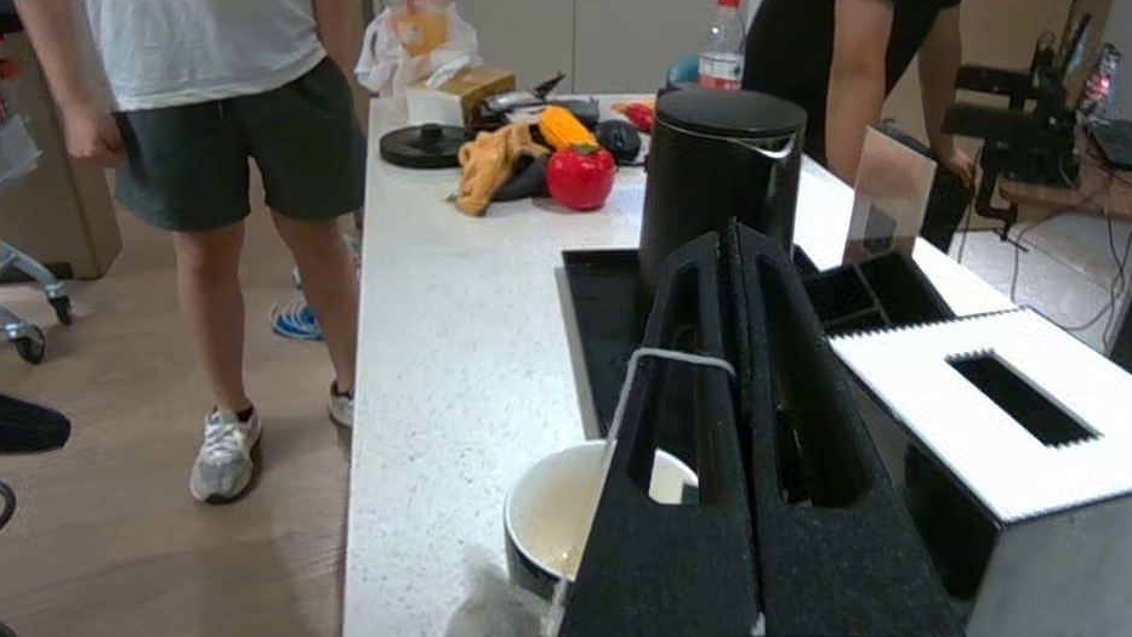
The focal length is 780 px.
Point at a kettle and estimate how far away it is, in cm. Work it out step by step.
Position in the image: (726, 152)
Endpoints: (645, 186), (795, 203)
Apparent size = √((795 - 645)² + (203 - 186)²) = 151 px
Physical size ≈ 11.4 cm
Distance = focal length · physical size / apparent size = 780 · 11.4 / 151 = 58.9 cm
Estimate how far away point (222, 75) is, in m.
1.287
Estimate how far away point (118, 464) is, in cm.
165.2
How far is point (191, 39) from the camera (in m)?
1.250
